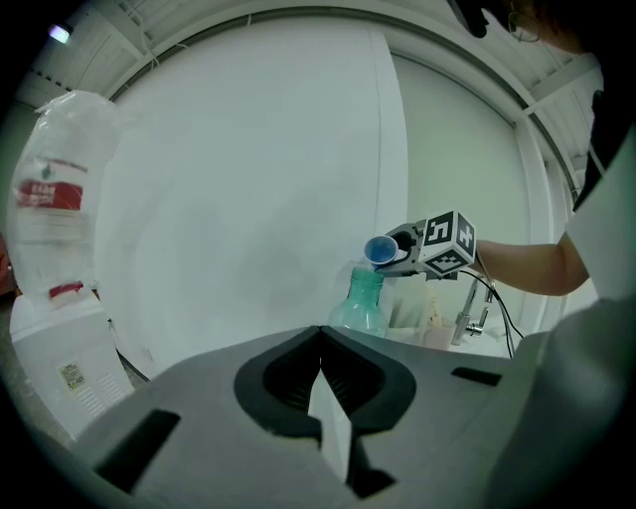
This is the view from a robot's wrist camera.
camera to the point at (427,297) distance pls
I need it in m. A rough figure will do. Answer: 0.38 metres
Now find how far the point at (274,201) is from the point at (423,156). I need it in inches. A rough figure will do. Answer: 27 inches
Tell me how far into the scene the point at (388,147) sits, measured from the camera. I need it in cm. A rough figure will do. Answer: 38 centimetres
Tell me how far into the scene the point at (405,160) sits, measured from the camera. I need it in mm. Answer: 383 millimetres
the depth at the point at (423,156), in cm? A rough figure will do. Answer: 53 centimetres
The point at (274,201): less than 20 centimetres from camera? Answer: no
